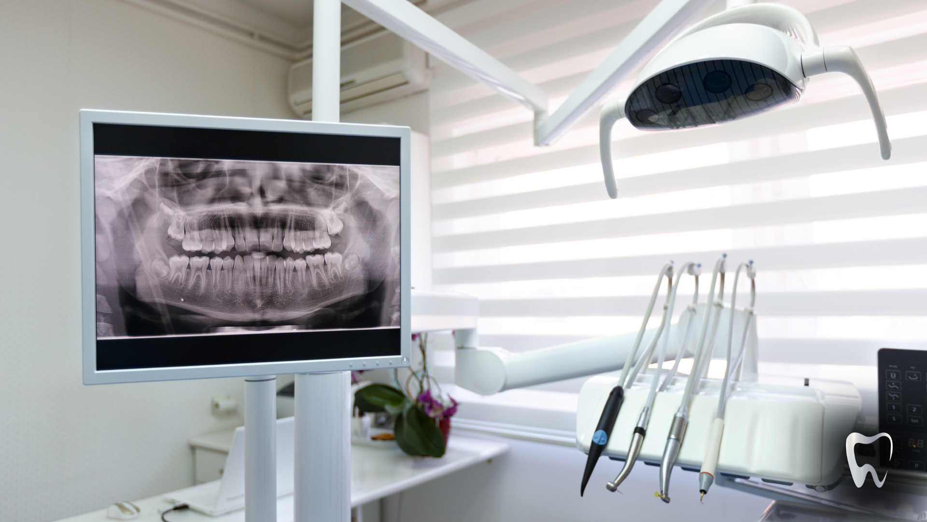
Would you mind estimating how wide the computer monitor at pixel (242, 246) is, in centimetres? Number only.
44.3
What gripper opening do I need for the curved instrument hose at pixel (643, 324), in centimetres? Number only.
1.0
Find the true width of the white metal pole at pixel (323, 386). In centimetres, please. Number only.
8.1
